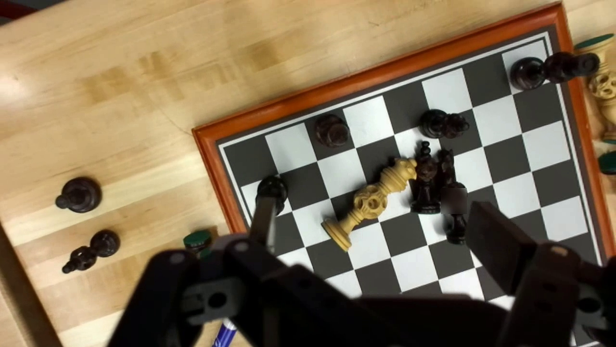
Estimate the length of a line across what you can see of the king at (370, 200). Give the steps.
Physical size ≈ 10.4 cm
Opposite edges: (333, 238), (412, 159)
Size in the image = √((412 - 333)² + (238 - 159)²) = 112 px
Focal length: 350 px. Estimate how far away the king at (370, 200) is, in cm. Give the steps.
Distance = focal length × physical size / size in the image = 350 × 10.4 / 112 = 32.5 cm
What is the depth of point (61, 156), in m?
0.354
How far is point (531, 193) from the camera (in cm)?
35.4
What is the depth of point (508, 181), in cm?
35.1
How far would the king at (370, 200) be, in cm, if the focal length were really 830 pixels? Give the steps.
Distance = focal length × physical size / size in the image = 830 × 10.4 / 112 = 77.1 cm
